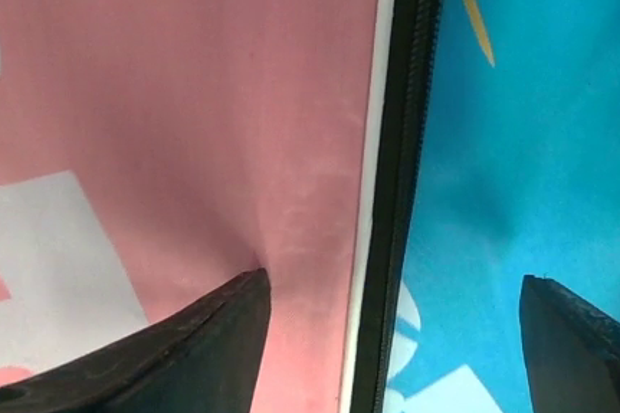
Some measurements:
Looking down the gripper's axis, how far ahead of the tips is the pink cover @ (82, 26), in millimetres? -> 30 millimetres
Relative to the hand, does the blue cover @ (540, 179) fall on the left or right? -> Right
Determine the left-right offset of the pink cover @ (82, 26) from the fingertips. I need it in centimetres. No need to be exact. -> Left: 6 centimetres
